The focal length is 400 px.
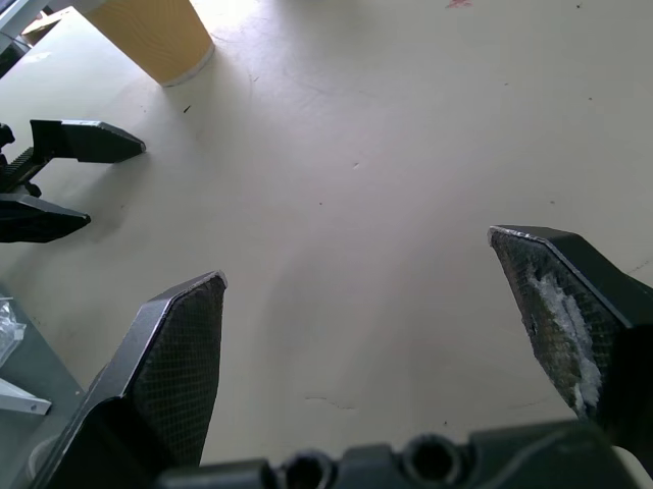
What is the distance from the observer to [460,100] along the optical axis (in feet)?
0.556

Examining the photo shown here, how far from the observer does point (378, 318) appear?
131mm

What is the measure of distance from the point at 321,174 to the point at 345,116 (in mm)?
36

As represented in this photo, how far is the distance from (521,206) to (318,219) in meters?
0.075

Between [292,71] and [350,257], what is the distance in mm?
137

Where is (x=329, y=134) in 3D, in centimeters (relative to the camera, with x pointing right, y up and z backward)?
(0.4, 5.2, -19.0)

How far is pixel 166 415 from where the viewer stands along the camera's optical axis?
0.066m

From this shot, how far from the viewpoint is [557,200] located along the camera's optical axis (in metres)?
0.130

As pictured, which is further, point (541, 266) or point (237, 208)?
point (237, 208)

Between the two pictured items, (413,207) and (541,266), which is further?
(413,207)

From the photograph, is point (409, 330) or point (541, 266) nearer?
point (541, 266)

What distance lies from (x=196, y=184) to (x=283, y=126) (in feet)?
0.177

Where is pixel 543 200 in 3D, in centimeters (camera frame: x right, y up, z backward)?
(7.3, 1.5, -13.2)

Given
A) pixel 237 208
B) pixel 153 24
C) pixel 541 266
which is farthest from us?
pixel 153 24

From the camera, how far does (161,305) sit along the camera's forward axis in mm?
74

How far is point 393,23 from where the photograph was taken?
0.718 feet

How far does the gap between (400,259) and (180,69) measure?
0.227m

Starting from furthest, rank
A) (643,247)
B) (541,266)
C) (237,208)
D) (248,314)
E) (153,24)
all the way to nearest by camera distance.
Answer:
(153,24)
(237,208)
(248,314)
(643,247)
(541,266)

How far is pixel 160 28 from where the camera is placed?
0.846 feet

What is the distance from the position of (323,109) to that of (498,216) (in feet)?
0.350

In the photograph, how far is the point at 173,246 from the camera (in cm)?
18.9

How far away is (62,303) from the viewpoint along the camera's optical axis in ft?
0.654

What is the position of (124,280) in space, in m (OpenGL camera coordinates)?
(-0.093, -0.017, -0.190)
